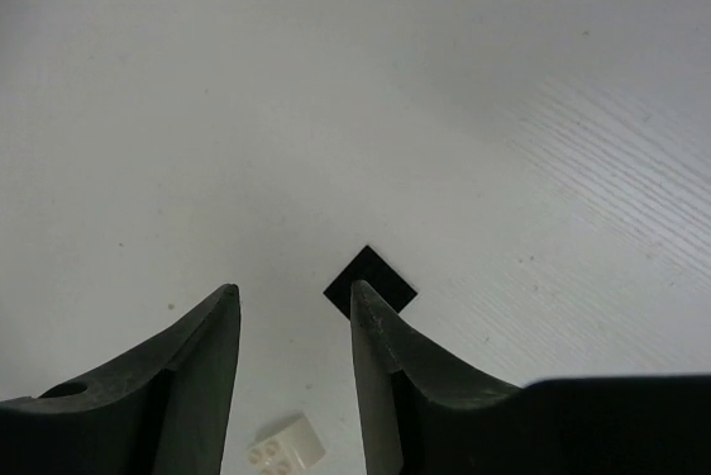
Relative to where the hand is now, is the black square left or right?
right

camera to the black square distance pls
[centimeters]
34.5

